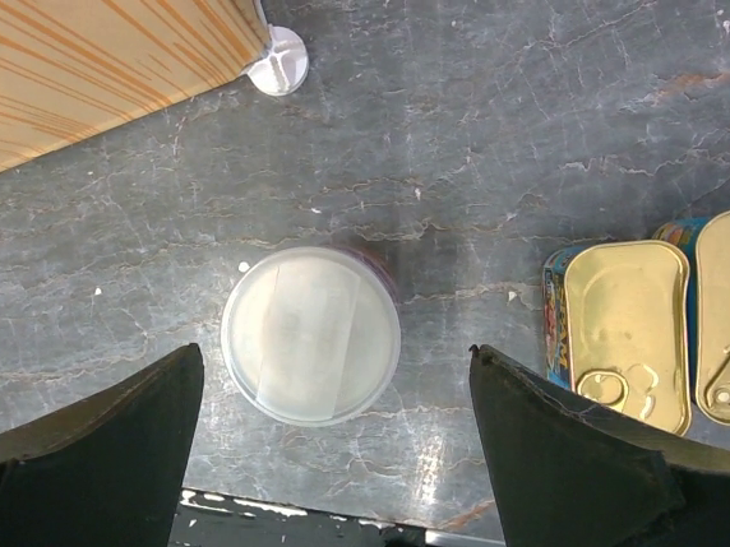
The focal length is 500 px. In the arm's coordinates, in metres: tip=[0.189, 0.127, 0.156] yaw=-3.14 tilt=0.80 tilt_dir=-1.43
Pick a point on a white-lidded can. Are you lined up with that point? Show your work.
White-lidded can: pixel (310, 325)
Going straight down, the gripper lands at: (346, 347)
Offset right in the image ≈ -0.012 m
Offset up in the image ≈ 0.007 m
Image right, in the arm's axes = (cos(yaw), sin(yaw)) = (cos(-3.14), sin(-3.14)) = (-1.000, -0.002)
Image up, in the arm's axes = (-sin(yaw), cos(yaw)) = (0.002, -1.000)
Move = offset right × image right + offset up × image up = -0.012 × (-1.000, -0.002) + 0.007 × (0.002, -1.000) = (0.012, -0.007) m
Goal = tip + move = (0.189, 0.127) + (0.012, -0.007) = (0.201, 0.120) m
Length of the move = √(0.012² + (-0.007)²) = 0.014 m
Lined up (within 0.02 m)? 0.014 < 0.02, so yes
